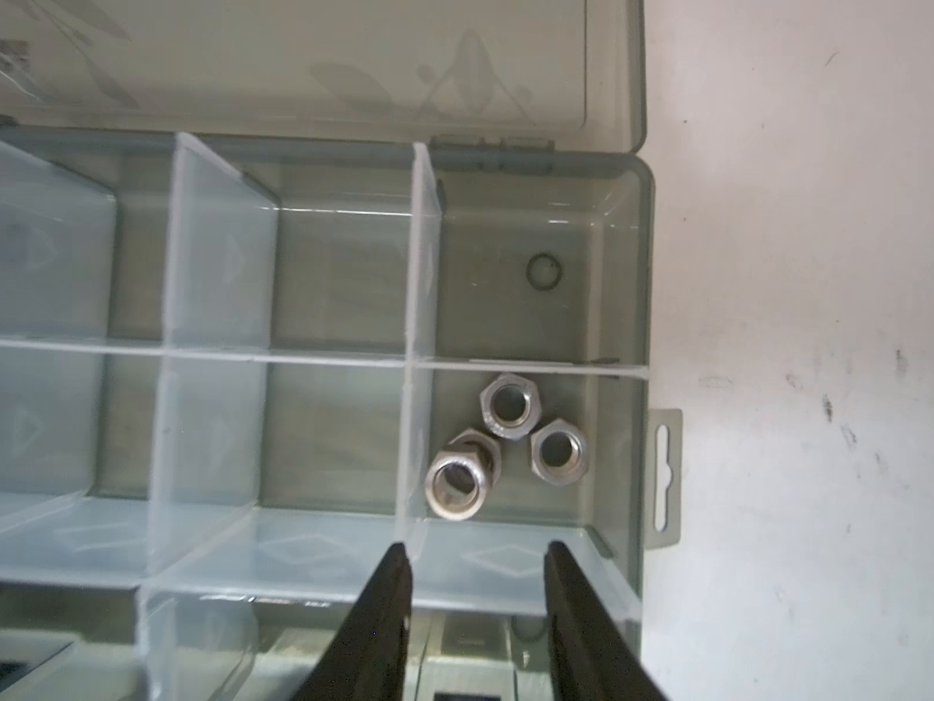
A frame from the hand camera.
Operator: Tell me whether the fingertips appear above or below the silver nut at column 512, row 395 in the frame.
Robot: The fingertips appear below the silver nut at column 512, row 395 in the frame.
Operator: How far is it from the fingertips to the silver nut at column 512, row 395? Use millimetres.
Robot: Around 78 mm to the silver nut at column 512, row 395.
